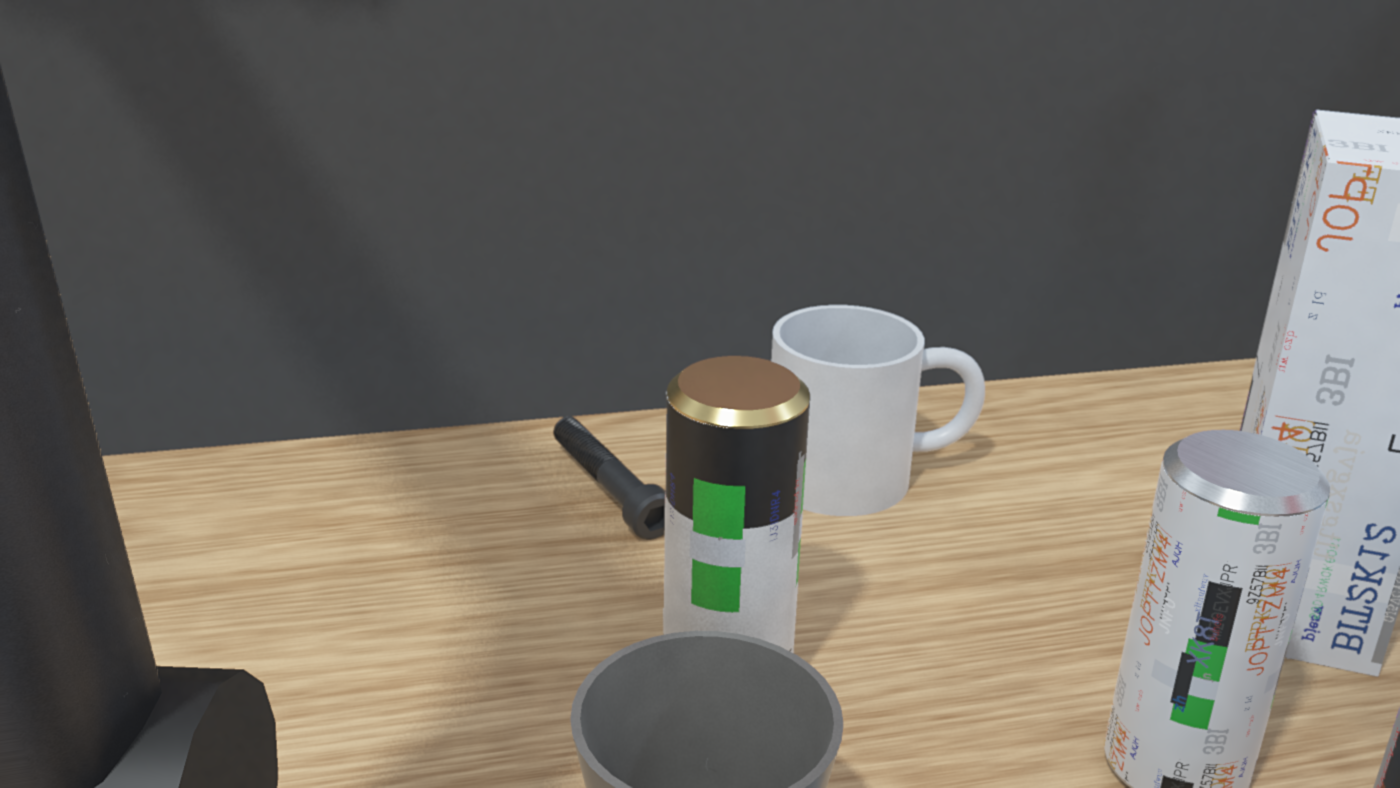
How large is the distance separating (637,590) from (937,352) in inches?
7.61

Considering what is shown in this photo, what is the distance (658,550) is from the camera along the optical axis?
635mm

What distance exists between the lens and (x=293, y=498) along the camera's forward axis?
669 millimetres

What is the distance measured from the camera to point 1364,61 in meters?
0.922

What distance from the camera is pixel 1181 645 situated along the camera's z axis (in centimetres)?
46.0

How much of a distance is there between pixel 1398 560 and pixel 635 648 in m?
0.314

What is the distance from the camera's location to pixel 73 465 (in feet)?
0.866

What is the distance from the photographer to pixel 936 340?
37.23 inches

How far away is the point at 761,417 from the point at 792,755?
0.116 metres

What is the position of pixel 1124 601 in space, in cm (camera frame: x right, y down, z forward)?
(19.1, 9.4, 60.7)

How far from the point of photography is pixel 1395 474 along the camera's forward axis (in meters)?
0.523

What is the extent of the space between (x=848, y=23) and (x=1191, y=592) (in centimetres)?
48.5

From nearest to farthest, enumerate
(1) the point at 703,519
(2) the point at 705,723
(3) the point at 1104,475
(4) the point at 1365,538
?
(2) the point at 705,723 → (1) the point at 703,519 → (4) the point at 1365,538 → (3) the point at 1104,475

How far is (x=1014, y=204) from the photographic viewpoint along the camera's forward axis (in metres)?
0.911

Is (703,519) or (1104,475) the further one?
(1104,475)

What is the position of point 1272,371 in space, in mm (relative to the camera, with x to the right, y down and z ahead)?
(227, -9, 534)

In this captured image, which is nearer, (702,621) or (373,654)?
(702,621)
